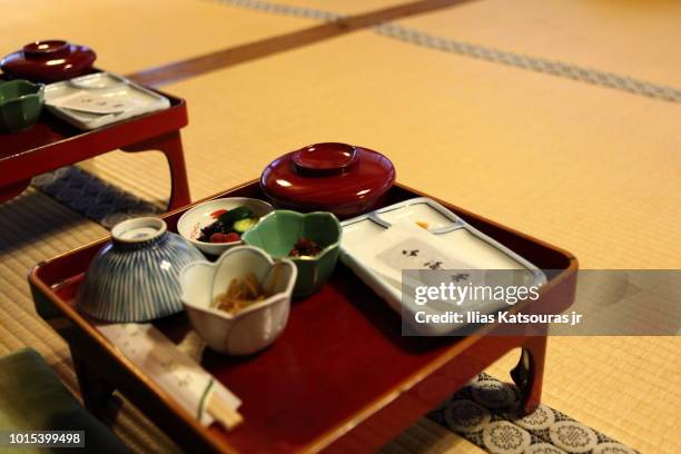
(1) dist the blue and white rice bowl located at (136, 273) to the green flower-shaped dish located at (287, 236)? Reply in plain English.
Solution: The blue and white rice bowl located at (136, 273) and the green flower-shaped dish located at (287, 236) are 0.159 m apart.
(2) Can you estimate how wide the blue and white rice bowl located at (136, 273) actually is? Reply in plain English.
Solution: Width-wise, the blue and white rice bowl located at (136, 273) comes in at 0.102 m.
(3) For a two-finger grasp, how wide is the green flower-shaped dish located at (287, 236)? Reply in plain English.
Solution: Edge to edge, the green flower-shaped dish located at (287, 236) spans 0.081 m.
